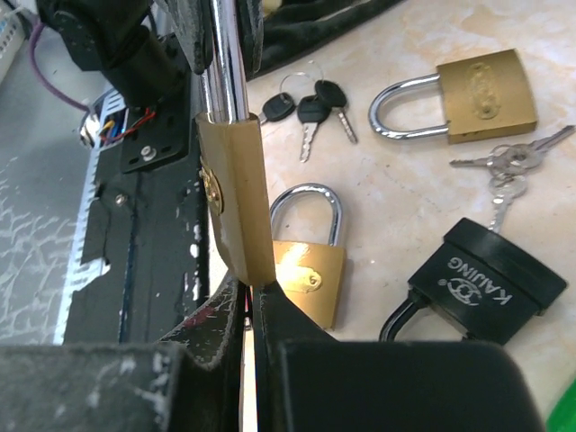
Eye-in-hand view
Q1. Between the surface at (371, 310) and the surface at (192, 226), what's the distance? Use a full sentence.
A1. Measured point to point, the surface at (371, 310) and the surface at (192, 226) are 0.153 metres apart.

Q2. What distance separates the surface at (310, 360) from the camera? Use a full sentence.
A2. From where the picture was taken, the surface at (310, 360) is about 0.034 metres away.

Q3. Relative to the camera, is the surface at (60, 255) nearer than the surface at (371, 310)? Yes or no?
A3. no

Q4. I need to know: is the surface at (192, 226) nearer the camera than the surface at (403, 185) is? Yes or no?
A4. no

